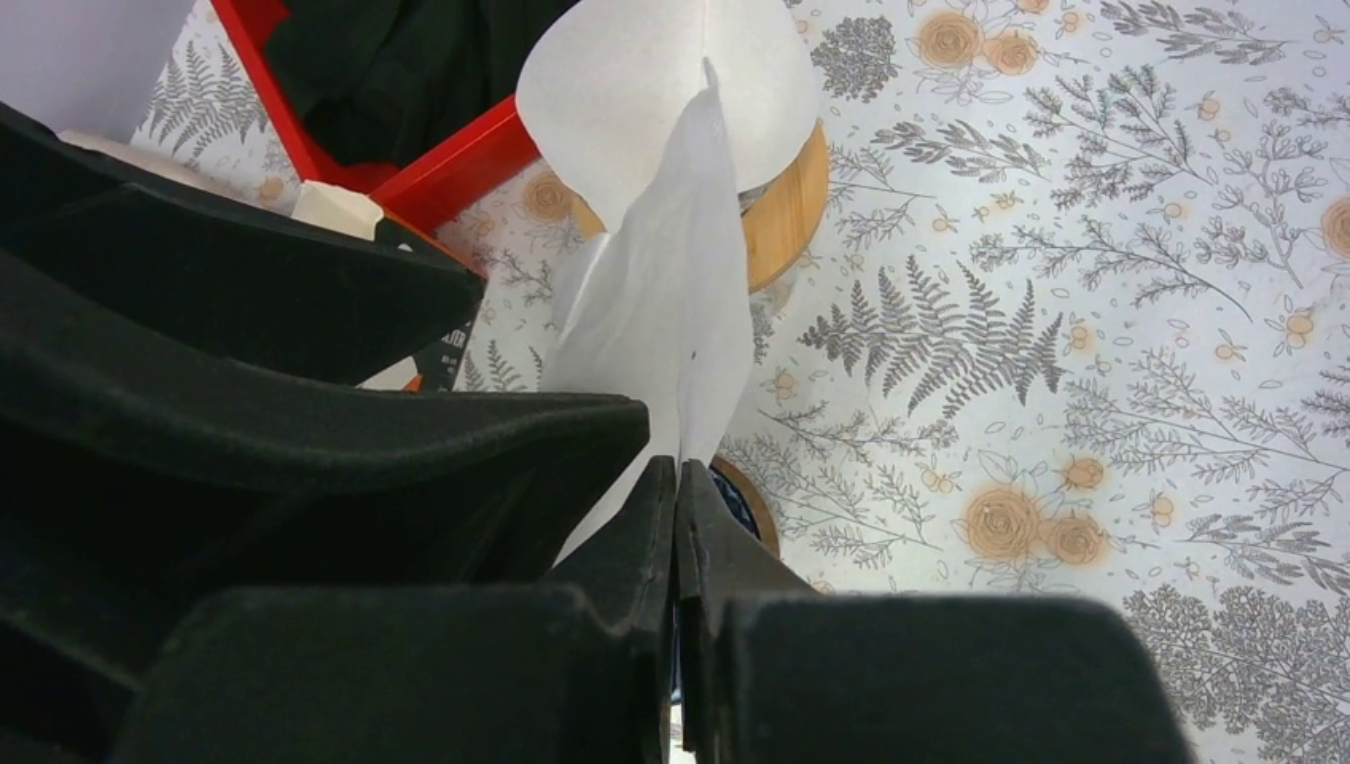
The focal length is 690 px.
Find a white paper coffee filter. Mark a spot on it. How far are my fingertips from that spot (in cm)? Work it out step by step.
Where the fingertips would meet: pixel (677, 474), depth ~ 14.9 cm
White paper coffee filter: pixel (612, 75), depth ~ 26.6 cm
Ahead = object depth - fingertip depth = 26.6 - 14.9 = 11.7 cm
Right of the fingertips ~ -2.6 cm
Down from the fingertips ~ -14.0 cm
Straight-line distance = sqrt(ahead**2 + right**2 + down**2) = sqrt(11.7**2 + (-2.6)**2 + (-14.0)**2) = 18.4 cm
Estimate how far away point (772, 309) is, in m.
0.449
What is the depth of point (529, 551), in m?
0.120
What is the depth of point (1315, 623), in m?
0.371
